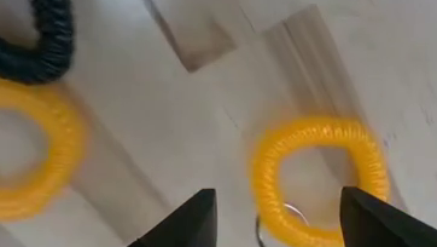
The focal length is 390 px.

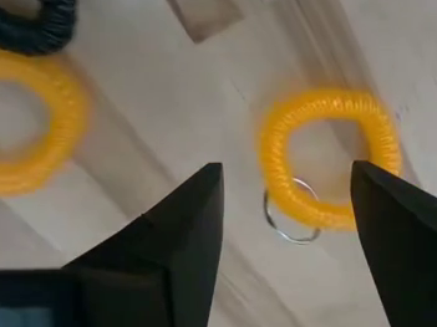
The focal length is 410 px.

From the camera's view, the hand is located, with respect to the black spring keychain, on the right.
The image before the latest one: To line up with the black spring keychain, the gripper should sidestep left.
